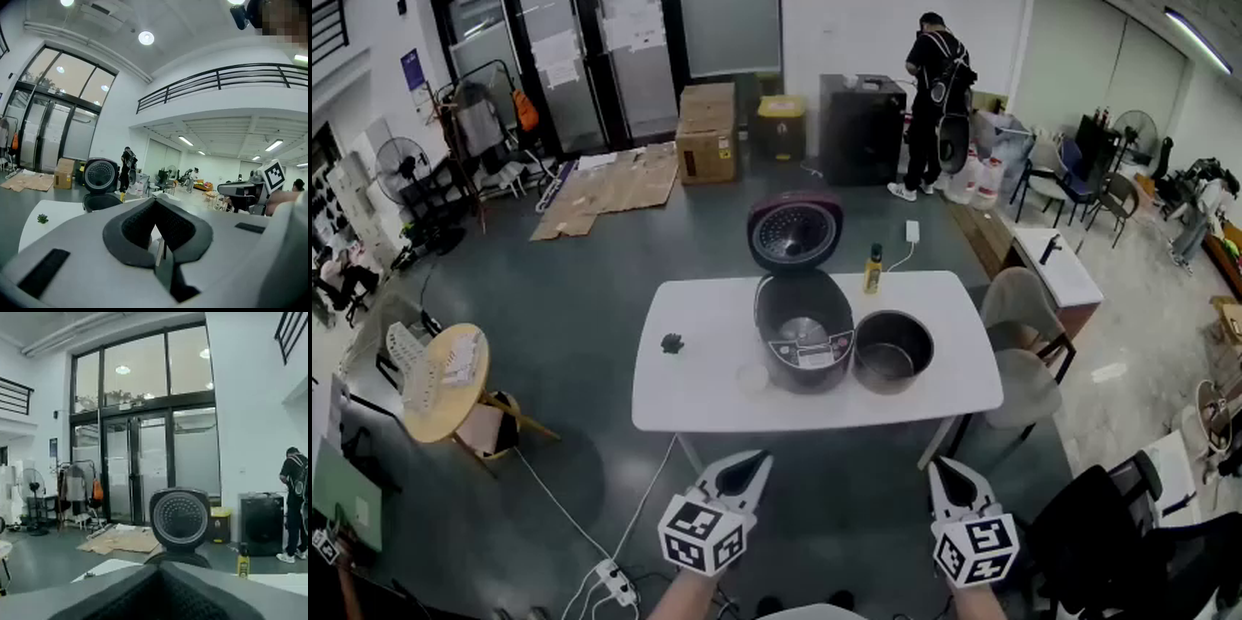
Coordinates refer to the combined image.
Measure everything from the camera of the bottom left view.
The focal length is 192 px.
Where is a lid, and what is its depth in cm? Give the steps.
Pixel: (180, 520)
Edges: (150, 520), (209, 520)
Span in the image = 209 - 150 = 59 px
True span ~ 25.2 cm
Depth = focal length * true span / span in the image = 192 * 25.2 / 59 = 82.0 cm
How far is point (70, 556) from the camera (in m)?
2.571
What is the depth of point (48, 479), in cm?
411.2
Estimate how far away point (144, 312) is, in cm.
342.7
